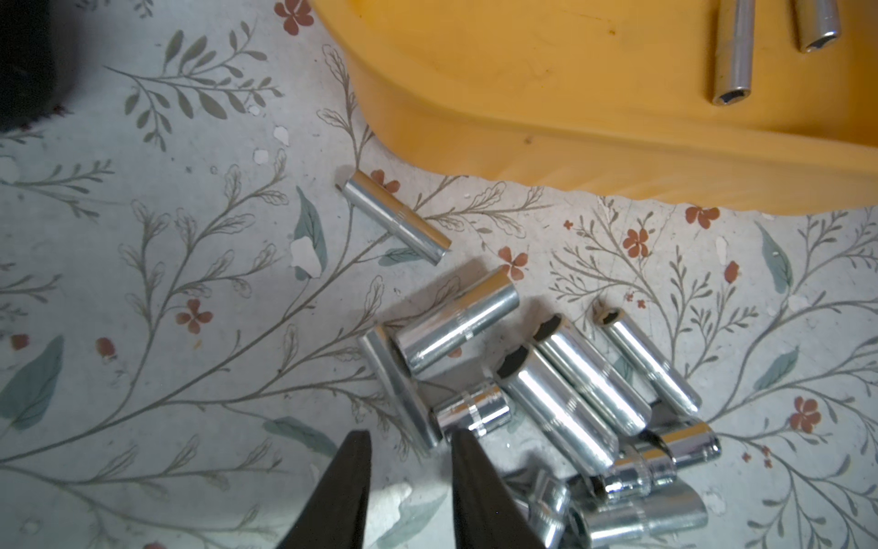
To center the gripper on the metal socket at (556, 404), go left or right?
Confirmed: right.
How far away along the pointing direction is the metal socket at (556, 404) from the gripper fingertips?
Around 1.6 centimetres to go.
